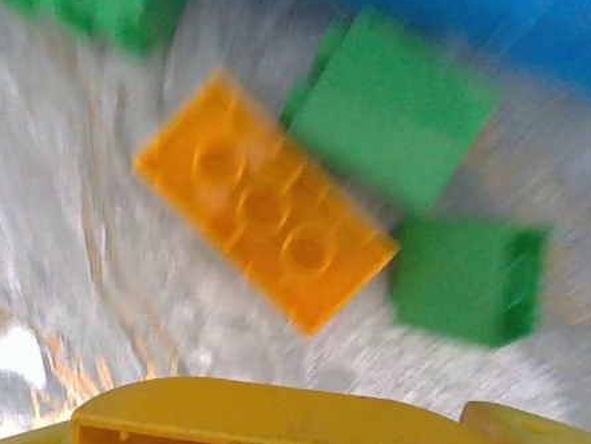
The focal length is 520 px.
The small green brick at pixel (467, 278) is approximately 0.038 m in width.
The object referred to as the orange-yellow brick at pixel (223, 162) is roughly 0.063 m long.
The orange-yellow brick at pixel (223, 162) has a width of 0.032 m.
